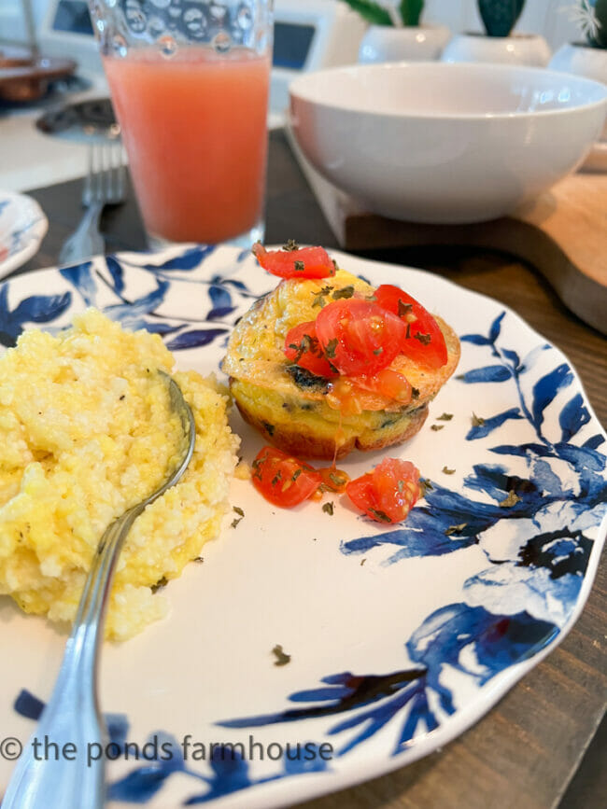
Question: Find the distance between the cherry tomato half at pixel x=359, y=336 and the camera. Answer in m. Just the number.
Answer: 0.340

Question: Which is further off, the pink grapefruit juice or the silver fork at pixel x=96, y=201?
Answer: silver fork

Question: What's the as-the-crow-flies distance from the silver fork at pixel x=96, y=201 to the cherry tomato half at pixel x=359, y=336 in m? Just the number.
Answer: 0.268

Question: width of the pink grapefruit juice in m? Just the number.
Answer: 0.071

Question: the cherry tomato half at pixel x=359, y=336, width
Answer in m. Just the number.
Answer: 0.028

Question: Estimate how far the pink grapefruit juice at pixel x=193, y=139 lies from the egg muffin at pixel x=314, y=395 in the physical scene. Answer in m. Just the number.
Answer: 0.190

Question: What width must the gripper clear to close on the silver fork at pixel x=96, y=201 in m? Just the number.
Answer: 0.023

